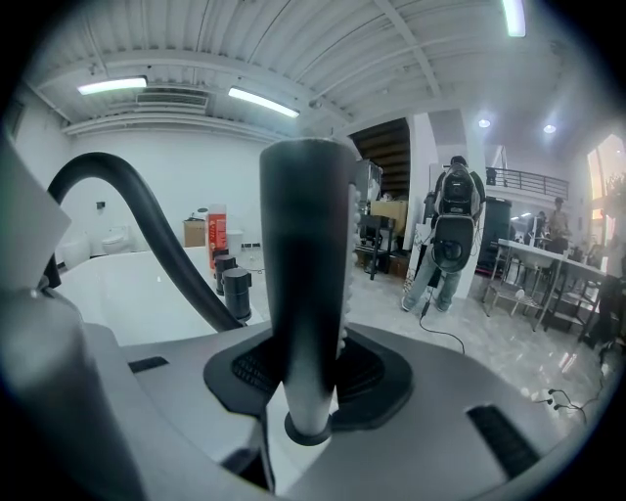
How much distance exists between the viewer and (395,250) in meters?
2.40

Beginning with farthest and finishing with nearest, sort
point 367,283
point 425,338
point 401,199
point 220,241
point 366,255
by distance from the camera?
point 401,199, point 366,255, point 367,283, point 425,338, point 220,241

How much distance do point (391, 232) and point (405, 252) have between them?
1.590 ft

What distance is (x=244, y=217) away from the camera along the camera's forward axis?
318.2 centimetres

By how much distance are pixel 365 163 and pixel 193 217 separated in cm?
328.7

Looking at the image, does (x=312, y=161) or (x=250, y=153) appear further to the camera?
(x=250, y=153)

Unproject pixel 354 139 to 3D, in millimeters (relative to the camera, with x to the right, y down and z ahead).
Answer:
(964, -2520, 2910)

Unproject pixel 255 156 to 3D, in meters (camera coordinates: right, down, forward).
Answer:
(-1.332, -2.133, 2.980)

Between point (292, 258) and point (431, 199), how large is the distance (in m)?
2.61

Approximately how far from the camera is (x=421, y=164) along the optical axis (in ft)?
6.58

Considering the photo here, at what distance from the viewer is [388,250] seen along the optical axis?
214.5 cm

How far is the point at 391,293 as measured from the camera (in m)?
1.57

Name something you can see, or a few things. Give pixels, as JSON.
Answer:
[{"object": "backpack", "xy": [450, 236]}, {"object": "dark ring", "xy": [308, 439]}]

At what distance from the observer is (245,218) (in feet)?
10.50

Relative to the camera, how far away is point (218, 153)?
2.51 meters

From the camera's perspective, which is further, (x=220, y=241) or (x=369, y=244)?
(x=369, y=244)

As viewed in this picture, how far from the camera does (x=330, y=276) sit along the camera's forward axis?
61 millimetres

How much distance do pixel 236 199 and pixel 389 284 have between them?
337.0 centimetres
